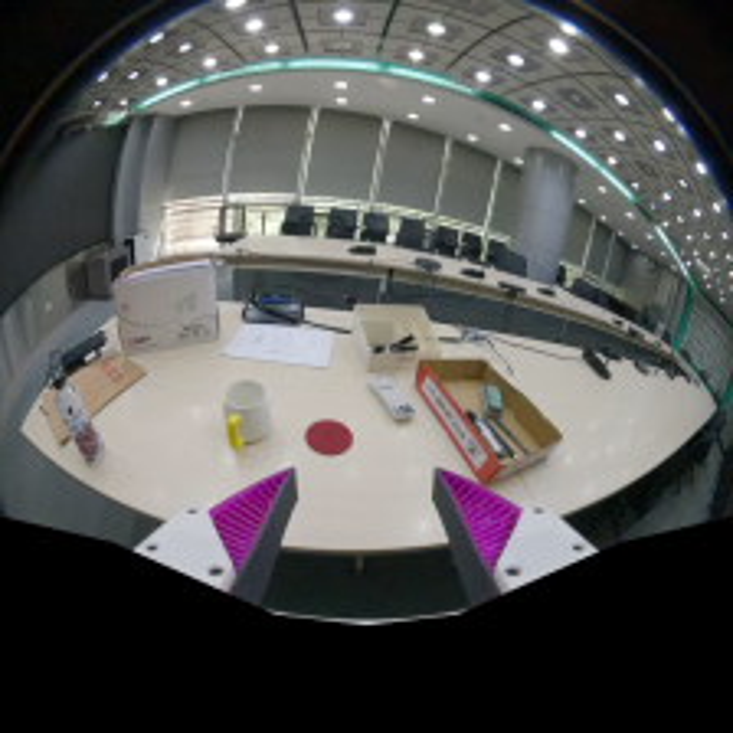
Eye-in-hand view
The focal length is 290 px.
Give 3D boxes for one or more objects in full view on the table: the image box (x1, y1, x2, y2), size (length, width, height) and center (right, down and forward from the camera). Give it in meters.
white mug: [223, 380, 272, 448]; [0.108, 0.082, 0.087]; [-0.213, 0.091, 0.483] m

